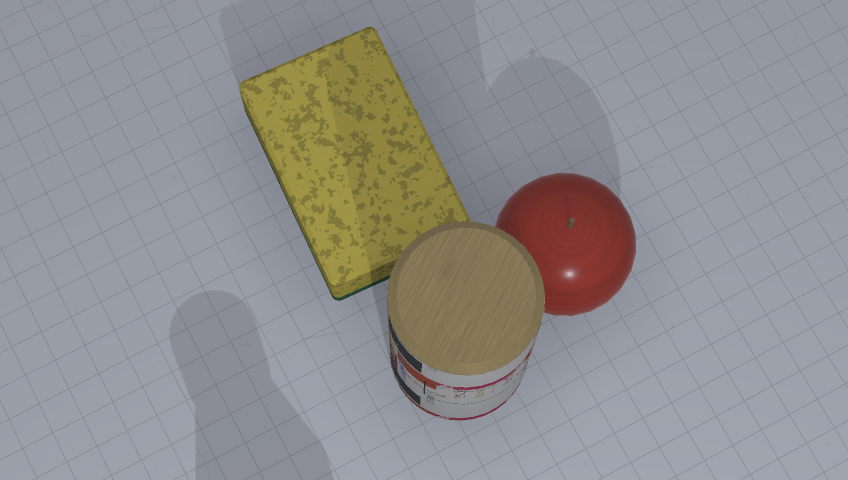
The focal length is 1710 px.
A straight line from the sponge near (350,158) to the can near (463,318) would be 14.2 cm long.
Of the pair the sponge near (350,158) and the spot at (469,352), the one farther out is the sponge near (350,158).
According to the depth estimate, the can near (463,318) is 70.9 cm from the camera.
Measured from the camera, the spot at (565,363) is 82.8 cm away.
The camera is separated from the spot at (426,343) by 70.6 cm.
